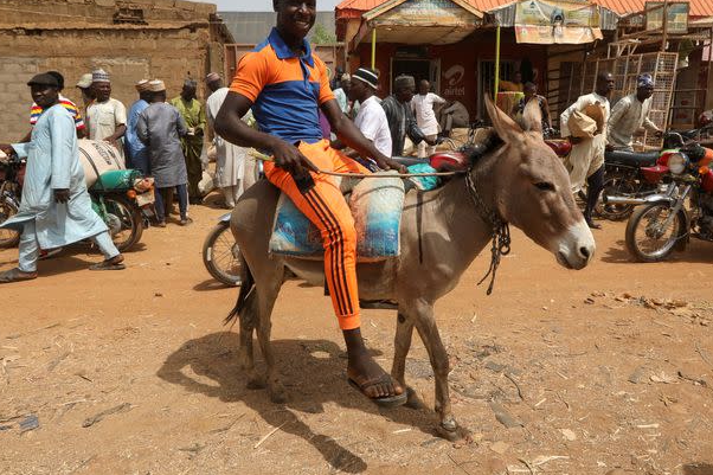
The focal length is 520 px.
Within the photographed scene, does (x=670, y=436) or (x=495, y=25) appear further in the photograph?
(x=495, y=25)

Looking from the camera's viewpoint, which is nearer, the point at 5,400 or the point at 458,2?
the point at 5,400

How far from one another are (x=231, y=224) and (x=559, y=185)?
2.07 meters

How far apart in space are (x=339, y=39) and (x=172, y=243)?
14092 millimetres

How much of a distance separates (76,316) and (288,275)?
249 centimetres

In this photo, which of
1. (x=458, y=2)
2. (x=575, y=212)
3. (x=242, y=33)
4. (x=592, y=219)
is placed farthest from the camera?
(x=242, y=33)

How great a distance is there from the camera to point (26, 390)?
3932 millimetres

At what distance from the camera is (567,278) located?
610 cm

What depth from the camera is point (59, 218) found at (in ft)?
20.8

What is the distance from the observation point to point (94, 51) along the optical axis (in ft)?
41.0

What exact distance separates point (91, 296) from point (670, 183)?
7.36 m

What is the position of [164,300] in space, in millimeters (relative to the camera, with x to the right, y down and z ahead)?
(-2034, 656, 5706)

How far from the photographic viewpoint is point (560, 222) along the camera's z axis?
2.74 metres

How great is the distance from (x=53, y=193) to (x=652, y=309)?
661 cm

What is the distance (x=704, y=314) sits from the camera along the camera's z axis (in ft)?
16.4

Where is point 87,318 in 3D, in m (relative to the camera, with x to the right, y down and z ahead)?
(-2.60, 0.77, 5.25)

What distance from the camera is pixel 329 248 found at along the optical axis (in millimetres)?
2934

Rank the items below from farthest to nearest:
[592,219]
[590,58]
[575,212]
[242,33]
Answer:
[242,33] > [590,58] > [592,219] > [575,212]

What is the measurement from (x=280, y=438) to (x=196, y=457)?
490 mm

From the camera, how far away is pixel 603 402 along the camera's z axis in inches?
141

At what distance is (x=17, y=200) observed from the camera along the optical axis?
297 inches

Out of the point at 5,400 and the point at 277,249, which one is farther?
the point at 5,400

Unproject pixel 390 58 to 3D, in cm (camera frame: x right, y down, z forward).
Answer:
(109, -574, 1648)
